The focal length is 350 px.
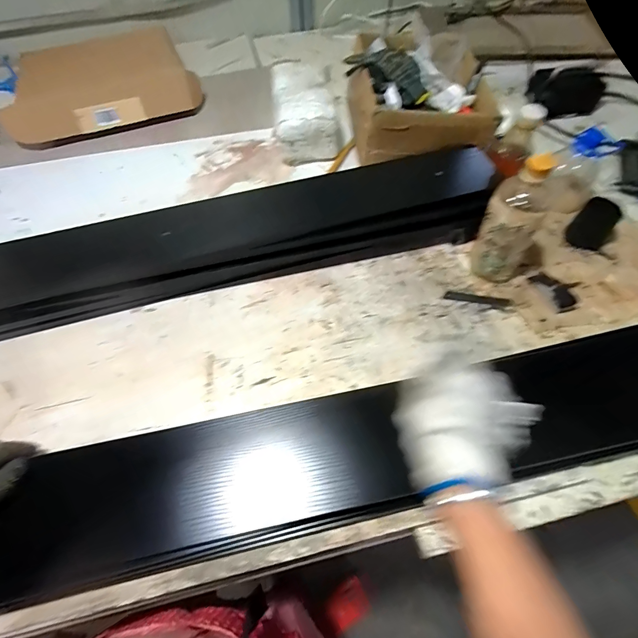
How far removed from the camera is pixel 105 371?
50.5cm

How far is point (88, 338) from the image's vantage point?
538 mm

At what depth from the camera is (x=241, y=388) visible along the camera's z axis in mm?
483

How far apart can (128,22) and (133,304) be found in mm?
1071

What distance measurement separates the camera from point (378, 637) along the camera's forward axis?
1.009m

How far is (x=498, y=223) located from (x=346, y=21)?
0.982 metres

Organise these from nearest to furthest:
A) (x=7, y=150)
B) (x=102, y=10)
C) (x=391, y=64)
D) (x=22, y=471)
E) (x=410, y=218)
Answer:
(x=22, y=471) → (x=410, y=218) → (x=391, y=64) → (x=7, y=150) → (x=102, y=10)

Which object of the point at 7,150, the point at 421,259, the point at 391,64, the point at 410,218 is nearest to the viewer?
the point at 410,218

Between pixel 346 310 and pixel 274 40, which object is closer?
pixel 346 310

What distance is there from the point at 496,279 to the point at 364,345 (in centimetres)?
25.4

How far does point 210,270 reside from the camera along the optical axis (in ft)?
1.756

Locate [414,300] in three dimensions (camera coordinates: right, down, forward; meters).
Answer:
(0.149, -0.029, 0.554)

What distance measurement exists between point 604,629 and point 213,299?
1.255 m

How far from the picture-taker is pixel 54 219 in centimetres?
71.4

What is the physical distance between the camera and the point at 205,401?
0.473 meters

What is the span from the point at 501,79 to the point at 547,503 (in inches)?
39.01

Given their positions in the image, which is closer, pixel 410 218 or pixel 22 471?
pixel 22 471

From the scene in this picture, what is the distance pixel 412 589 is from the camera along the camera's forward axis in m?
1.049

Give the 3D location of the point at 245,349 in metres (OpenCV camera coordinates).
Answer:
(-0.108, 0.044, 0.515)

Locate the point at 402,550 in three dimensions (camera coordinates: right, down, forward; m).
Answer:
(0.255, 0.710, 1.102)

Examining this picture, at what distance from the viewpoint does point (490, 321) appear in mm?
529

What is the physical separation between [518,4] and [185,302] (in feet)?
4.268

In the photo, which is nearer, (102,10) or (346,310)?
(346,310)
